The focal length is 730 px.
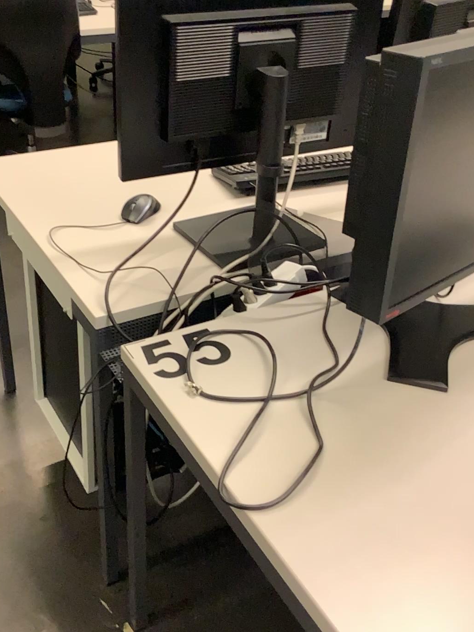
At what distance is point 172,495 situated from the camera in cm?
162

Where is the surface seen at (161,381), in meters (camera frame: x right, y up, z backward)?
(-0.12, -0.10, -1.14)

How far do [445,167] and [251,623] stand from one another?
109cm

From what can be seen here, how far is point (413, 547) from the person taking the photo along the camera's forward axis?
90cm

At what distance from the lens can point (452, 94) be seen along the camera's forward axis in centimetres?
96

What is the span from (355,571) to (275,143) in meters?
0.83

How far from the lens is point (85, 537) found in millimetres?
1779

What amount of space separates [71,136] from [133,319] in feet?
7.06

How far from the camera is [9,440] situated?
2034 millimetres

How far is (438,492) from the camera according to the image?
38.7 inches

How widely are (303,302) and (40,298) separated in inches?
26.1

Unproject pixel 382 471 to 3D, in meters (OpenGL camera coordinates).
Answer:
(0.20, -0.21, -1.01)

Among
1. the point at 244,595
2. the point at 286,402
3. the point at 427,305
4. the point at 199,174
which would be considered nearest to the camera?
the point at 286,402

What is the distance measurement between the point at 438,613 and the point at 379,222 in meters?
0.47

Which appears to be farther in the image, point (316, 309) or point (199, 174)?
point (199, 174)

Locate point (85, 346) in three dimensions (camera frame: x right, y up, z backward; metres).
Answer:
(-0.31, -0.06, -1.50)

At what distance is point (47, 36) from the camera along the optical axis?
2.91m

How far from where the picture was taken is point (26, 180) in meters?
1.73

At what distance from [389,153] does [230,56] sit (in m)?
0.57

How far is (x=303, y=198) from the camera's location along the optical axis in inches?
69.2

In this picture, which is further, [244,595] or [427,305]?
[244,595]

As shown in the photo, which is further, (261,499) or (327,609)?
(261,499)

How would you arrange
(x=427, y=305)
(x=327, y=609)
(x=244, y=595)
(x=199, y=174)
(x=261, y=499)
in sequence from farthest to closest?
(x=199, y=174) > (x=244, y=595) > (x=427, y=305) > (x=261, y=499) > (x=327, y=609)
